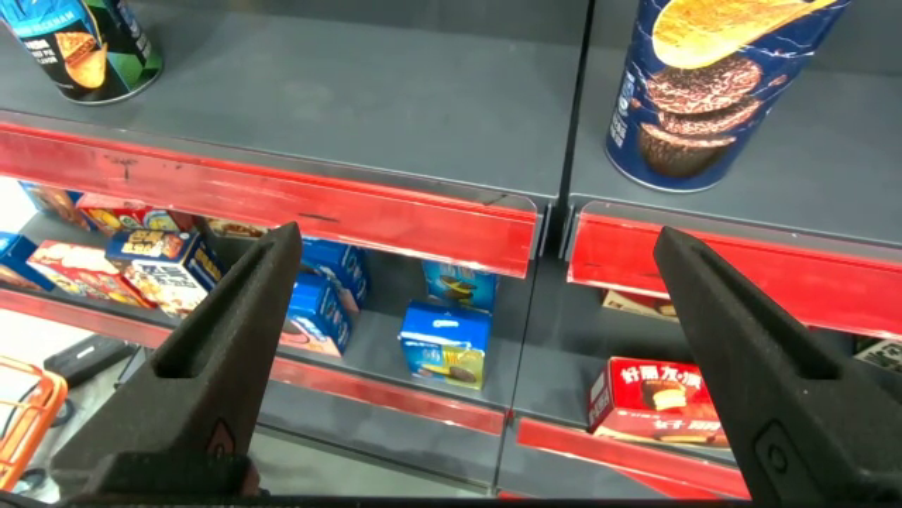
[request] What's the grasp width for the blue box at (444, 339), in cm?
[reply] 9.7 centimeters or so.
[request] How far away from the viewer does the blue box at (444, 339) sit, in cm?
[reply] Maybe 50.8 centimeters.
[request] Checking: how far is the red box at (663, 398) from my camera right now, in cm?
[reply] Roughly 48.1 centimeters.
